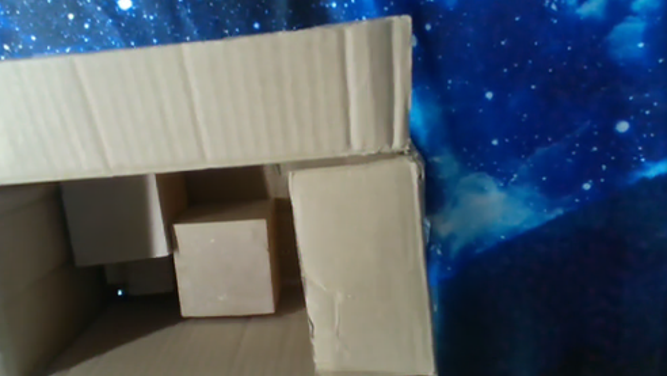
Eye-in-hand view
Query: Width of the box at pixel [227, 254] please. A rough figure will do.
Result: Around 61 mm.
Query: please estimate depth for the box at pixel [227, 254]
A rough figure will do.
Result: Around 360 mm.
